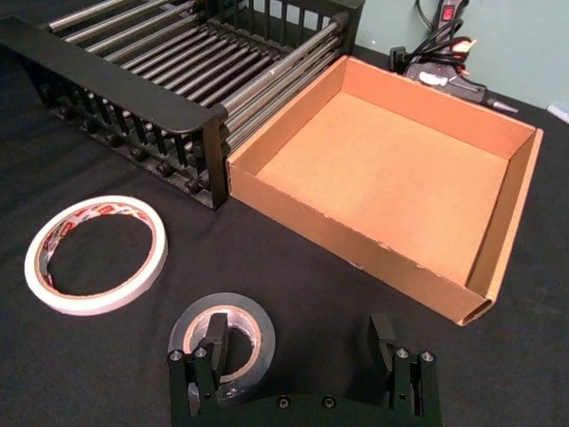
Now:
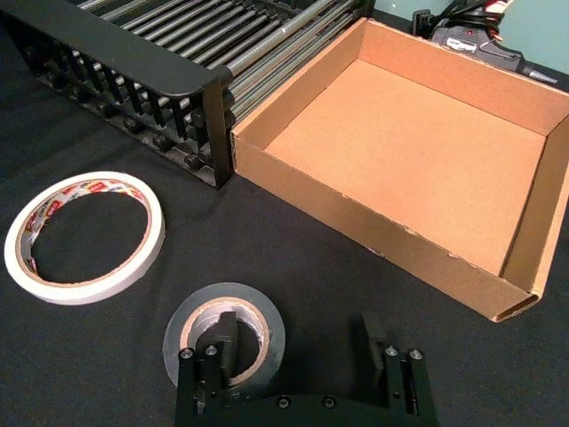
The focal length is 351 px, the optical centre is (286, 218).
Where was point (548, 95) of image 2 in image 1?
[507, 124]
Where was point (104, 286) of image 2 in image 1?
[114, 297]
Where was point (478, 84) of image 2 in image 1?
[447, 115]
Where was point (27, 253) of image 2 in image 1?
[44, 270]
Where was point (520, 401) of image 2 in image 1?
[482, 393]
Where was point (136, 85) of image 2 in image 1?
[142, 119]
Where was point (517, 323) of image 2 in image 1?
[481, 326]
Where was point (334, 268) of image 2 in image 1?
[319, 279]
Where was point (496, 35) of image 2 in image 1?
[463, 70]
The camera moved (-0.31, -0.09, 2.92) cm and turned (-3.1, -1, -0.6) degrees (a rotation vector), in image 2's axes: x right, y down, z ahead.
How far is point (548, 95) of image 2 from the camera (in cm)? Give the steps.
Same point in image 1: (507, 124)
Lens distortion: small
Without the rotation = (507, 124) rotated by (3.1, 1, 0.6) degrees = (520, 105)
Shift in x = 520 − 548 = -28 px
Pixels from centre = 520 − 286 = 234 px
Depth = (focal length × move right − pixels from centre × move ahead) ÷ shift = (351 × (-0.31) − 234 × 2.92) ÷ (-28) = (-108.81 − 683.28) ÷ (-28) = -792.09 ÷ (-28) = 28.3 cm
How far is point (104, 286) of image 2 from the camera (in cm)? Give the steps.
Same point in image 1: (114, 297)
Lens distortion: small
Without the rotation = (114, 297) rotated by (3.1, 1, 0.6) degrees = (123, 275)
Shift in x = 123 − 104 = 19 px
Pixels from centre = 123 − 286 = -163 px
Depth = (focal length × move right − pixels from centre × move ahead) ÷ shift = (351 × (-0.31) − (-163) × 2.92) ÷ 19 = (-108.81 − (-475.96)) ÷ 19 = 367.15 ÷ 19 = 19.3 cm
